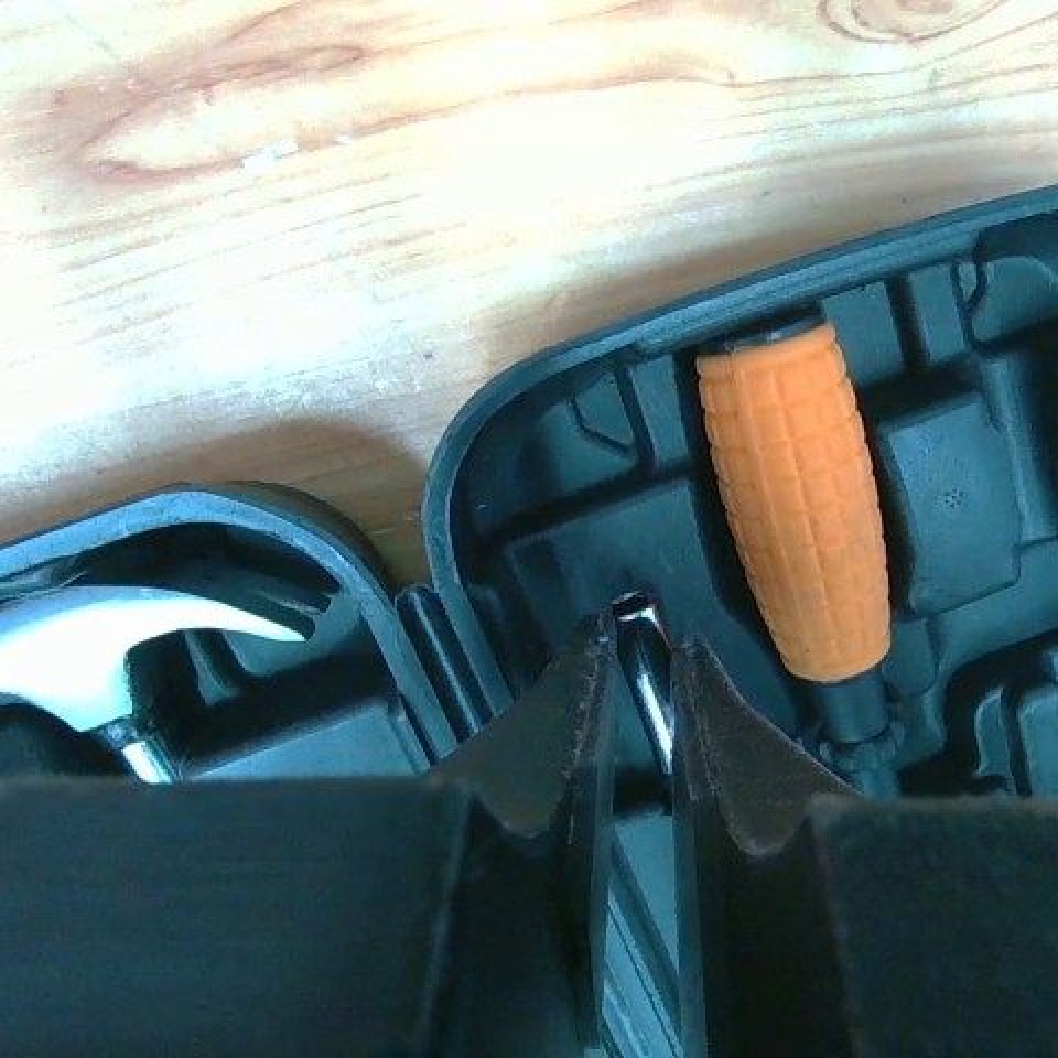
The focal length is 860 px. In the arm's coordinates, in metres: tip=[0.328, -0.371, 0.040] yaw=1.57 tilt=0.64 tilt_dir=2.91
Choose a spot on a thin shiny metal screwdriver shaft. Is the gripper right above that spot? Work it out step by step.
Thin shiny metal screwdriver shaft: at (649, 673)
Going straight down, the gripper lands at: (623, 592)
Offset right in the picture ≈ 0.002 m
Offset up in the picture ≈ -0.007 m
Picture right, in the arm's axes = (cos(yaw), sin(yaw)) = (cos(1.57), sin(1.57)) = (0.001, 1.000)
Picture up, in the arm's axes = (-sin(yaw), cos(yaw)) = (-1.000, 0.001)
Move = offset right × picture right + offset up × picture up = 0.002 × (0.001, 1.000) + (-0.007) × (-1.000, 0.001) = (0.007, 0.002) m
Goal = tip + move = (0.328, -0.371) + (0.007, 0.002) = (0.335, -0.369) m
Distance to move = √(0.007² + 0.002²) = 0.007 m
Lined up (within 0.02 m)? 0.007 < 0.02, so yes
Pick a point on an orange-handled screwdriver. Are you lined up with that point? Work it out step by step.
Orange-handled screwdriver: at (792, 508)
Going straight down, the gripper lands at: (623, 592)
Offset right in the picture ≈ 0.024 m
Offset up in the picture ≈ 0.025 m
Picture right, in the arm's axes = (cos(yaw), sin(yaw)) = (cos(1.57), sin(1.57)) = (0.001, 1.000)
Picture up, in the arm's axes = (-sin(yaw), cos(yaw)) = (-1.000, 0.001)
Move = offset right × picture right + offset up × picture up = 0.024 × (0.001, 1.000) + 0.025 × (-1.000, 0.001) = (-0.025, 0.024) m
Goal = tip + move = (0.328, -0.371) + (-0.025, 0.024) = (0.303, -0.347) m
Distance to move = √((-0.025)² + 0.024²) = 0.035 m
Lined up (within 0.02 m)? 0.035 ≥ 0.02, so no
